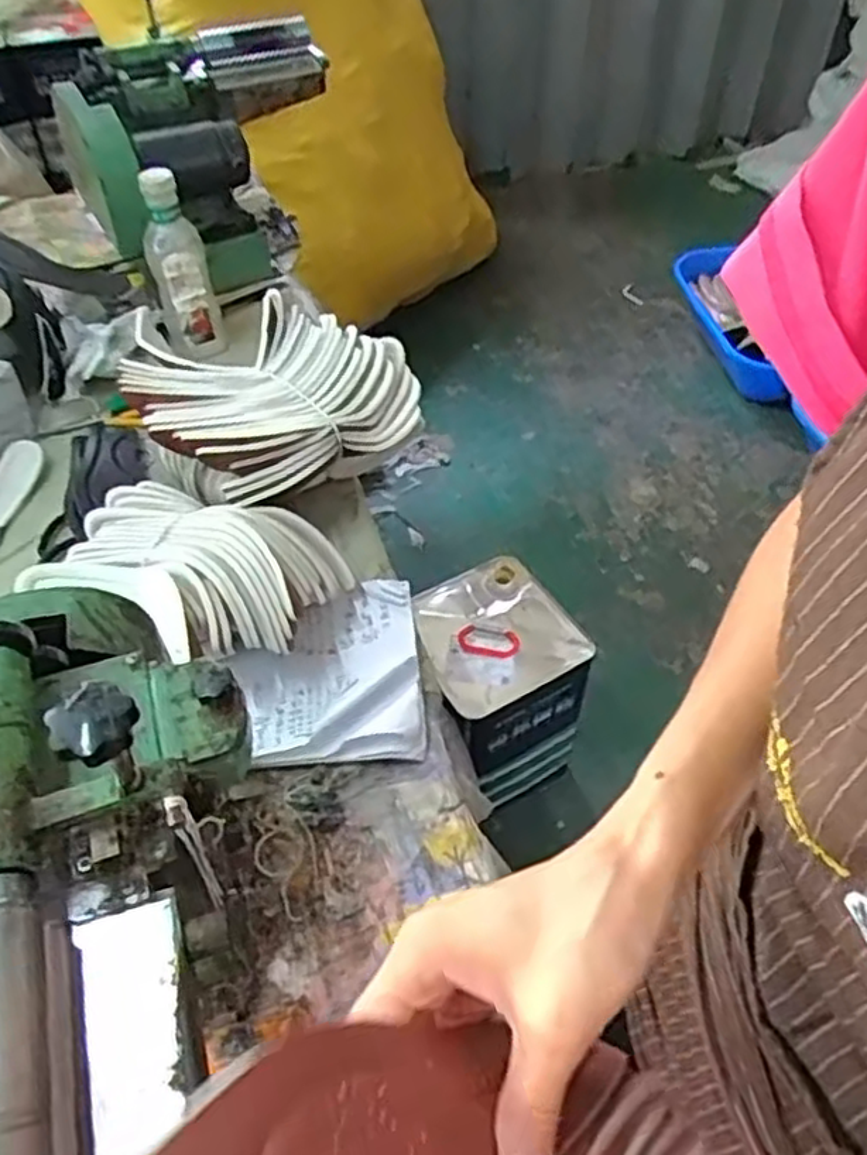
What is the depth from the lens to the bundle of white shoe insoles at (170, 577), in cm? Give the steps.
Opposite edges: (15, 589), (354, 579)
Physical size across the view ≈ 31.5 cm
Size in the image = √((354 - 15)² + (589 - 579)²) = 339 px
Focal length ≈ 840 px
Distance from the camera = focal length × physical size / size in the image = 840 × 31.5 / 339 = 78.1 cm
